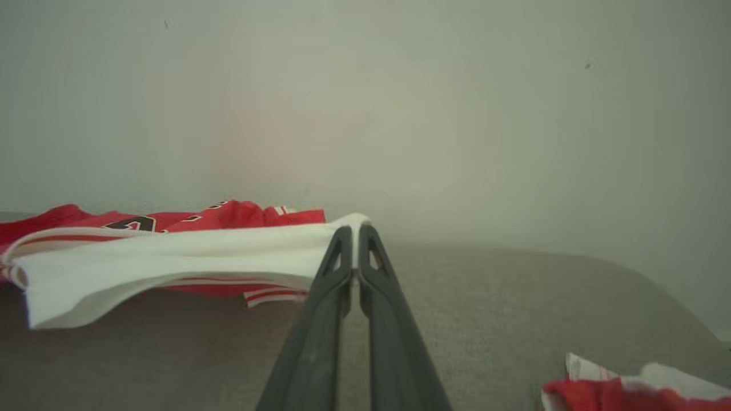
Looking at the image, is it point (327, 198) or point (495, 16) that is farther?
point (327, 198)

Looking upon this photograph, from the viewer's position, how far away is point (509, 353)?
0.644 ft

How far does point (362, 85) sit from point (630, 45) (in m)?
0.334

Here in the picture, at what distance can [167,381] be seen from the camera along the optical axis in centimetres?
16.5

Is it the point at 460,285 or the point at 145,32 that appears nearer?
the point at 460,285

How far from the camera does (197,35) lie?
0.378 meters

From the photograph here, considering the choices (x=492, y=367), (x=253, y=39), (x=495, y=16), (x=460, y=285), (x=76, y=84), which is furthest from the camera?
(x=76, y=84)

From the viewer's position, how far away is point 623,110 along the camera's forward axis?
350 mm

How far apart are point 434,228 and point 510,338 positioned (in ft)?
0.893

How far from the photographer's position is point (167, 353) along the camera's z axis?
0.594 ft

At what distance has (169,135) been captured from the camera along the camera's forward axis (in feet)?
1.481

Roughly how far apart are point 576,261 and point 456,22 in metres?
0.324

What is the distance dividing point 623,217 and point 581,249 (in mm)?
76

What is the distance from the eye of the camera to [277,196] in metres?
0.478

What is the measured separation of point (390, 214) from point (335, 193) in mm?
99

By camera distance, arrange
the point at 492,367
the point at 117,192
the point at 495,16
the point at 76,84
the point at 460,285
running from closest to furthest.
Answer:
the point at 492,367, the point at 460,285, the point at 495,16, the point at 76,84, the point at 117,192

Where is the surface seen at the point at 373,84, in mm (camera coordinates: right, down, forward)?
(12, -196, 381)

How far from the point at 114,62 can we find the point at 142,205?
0.793 feet

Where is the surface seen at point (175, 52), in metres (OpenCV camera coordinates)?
(-0.275, -0.254, 0.392)

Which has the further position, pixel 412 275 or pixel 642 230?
pixel 642 230

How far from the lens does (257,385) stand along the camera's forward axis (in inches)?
6.58

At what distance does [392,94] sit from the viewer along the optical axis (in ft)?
1.257

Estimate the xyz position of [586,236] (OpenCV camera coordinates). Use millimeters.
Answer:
(357, 15, 438)
